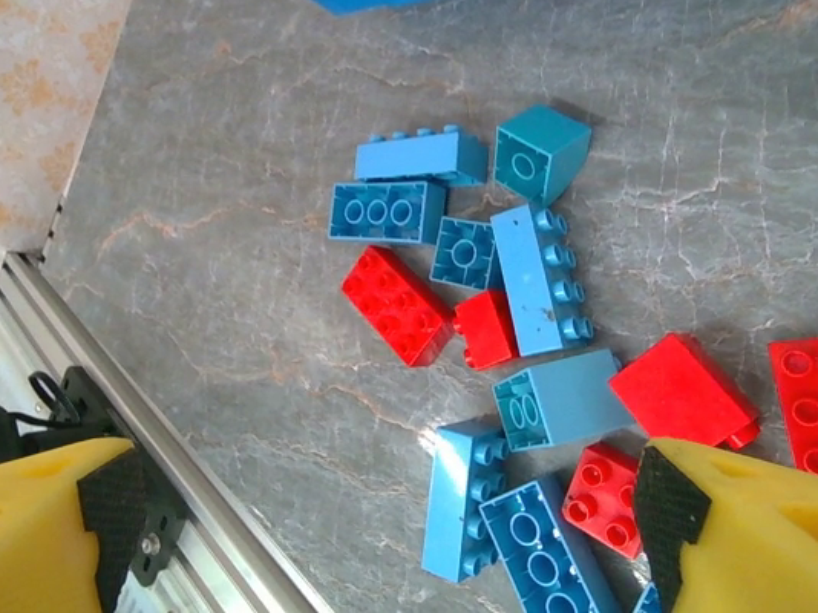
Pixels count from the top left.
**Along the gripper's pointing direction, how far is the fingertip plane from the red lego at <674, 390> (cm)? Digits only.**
10.3

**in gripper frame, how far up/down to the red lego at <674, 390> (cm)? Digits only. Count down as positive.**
7.2

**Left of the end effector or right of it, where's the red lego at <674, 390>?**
right

